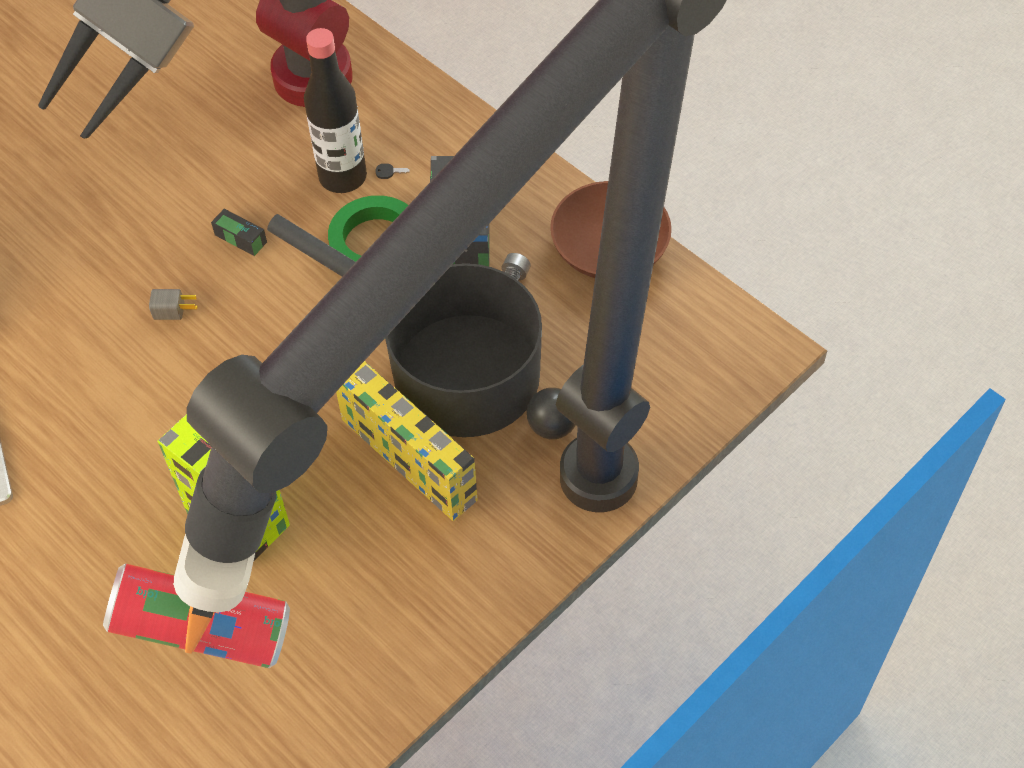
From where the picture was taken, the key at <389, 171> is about 192 cm away.
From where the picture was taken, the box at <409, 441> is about 160 cm away.
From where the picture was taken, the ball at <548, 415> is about 166 cm away.
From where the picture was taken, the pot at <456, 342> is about 177 cm away.
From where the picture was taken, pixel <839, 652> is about 181 cm away.
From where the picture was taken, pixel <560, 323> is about 179 cm away.
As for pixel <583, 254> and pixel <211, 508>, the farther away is pixel <583, 254>.
